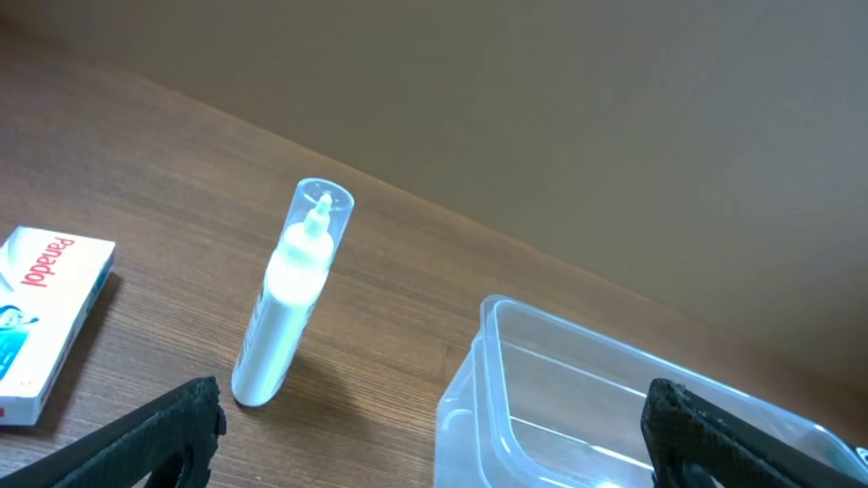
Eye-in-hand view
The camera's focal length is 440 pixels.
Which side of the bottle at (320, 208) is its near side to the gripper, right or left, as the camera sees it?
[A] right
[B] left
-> A
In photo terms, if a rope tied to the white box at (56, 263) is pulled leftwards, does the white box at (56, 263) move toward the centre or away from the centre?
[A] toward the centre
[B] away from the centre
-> B
